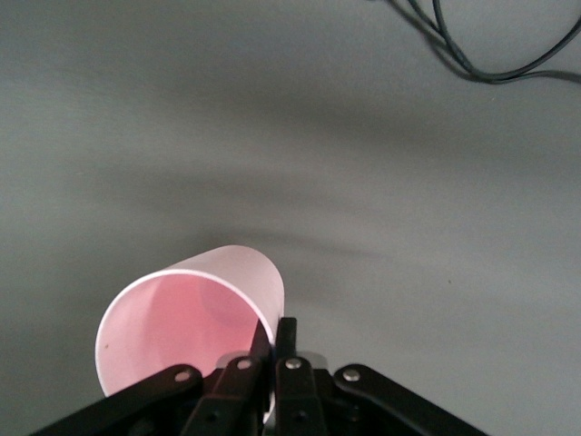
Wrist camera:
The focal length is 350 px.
**At what distance from the camera does the cup at (187, 318) appear?
(A) 51 mm
(B) 126 mm
(C) 80 mm
(D) 196 mm**
(D)

**How far off is point (489, 144) from whoever took this picture?
(A) 853 mm
(B) 491 mm
(C) 283 mm
(D) 1481 mm**
(C)

**how far away is point (361, 80) from the camera in this shot
(A) 274 mm
(B) 1256 mm
(C) 2689 mm
(D) 587 mm**
(A)

